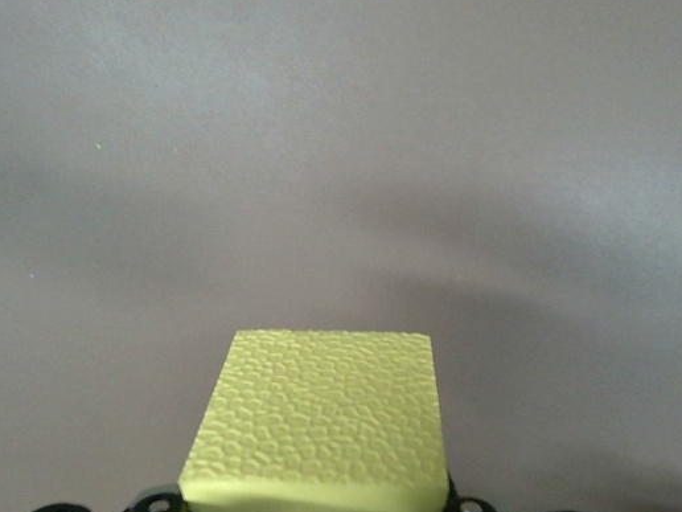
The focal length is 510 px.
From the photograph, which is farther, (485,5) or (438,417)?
(485,5)

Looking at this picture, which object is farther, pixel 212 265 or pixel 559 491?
pixel 559 491

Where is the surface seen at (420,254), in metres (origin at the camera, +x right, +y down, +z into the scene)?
(0.056, -0.001, 0.358)

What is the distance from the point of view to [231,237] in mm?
360

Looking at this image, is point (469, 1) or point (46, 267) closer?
point (469, 1)

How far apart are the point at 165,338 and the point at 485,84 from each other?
0.284m

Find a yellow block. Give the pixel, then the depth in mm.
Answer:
[320,443], 119 mm

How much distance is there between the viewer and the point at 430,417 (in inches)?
4.97

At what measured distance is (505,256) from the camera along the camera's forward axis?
14.01 inches

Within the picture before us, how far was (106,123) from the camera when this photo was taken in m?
0.347

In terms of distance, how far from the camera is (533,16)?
0.323m

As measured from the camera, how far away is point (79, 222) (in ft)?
1.189

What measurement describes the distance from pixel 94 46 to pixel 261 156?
124mm

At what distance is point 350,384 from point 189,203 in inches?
9.95

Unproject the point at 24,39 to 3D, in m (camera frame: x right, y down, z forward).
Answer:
(-0.200, -0.137, 0.338)

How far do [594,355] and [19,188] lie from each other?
0.425 metres

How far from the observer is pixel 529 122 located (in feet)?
1.103

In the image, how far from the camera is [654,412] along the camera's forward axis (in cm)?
37.7
